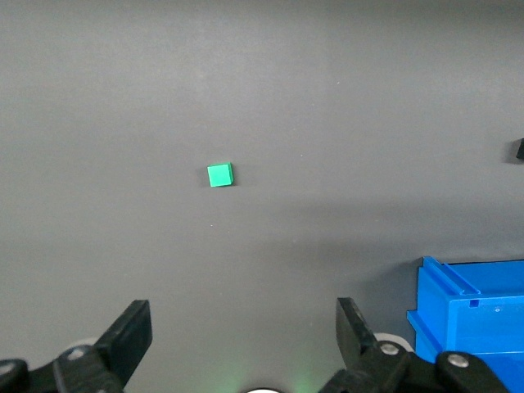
**my fingertips and the green cube at column 221, row 172: how far apart? Round it.**
approximately 42 cm

